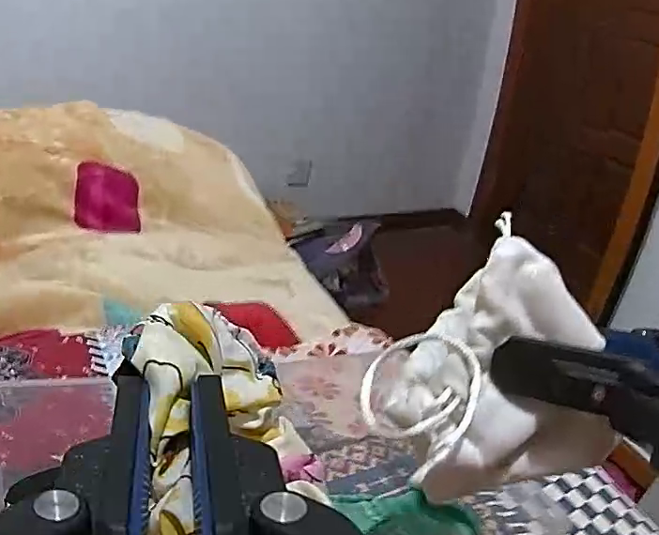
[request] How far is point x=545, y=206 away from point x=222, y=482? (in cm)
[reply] 220.9 centimetres
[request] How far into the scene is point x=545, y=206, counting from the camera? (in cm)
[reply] 210.7 centimetres
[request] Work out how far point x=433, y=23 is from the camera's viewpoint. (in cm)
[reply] 196.1 centimetres
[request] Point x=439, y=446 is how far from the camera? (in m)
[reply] 0.168 metres
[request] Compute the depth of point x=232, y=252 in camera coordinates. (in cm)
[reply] 71.6 centimetres
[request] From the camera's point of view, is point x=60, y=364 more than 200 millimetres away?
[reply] yes
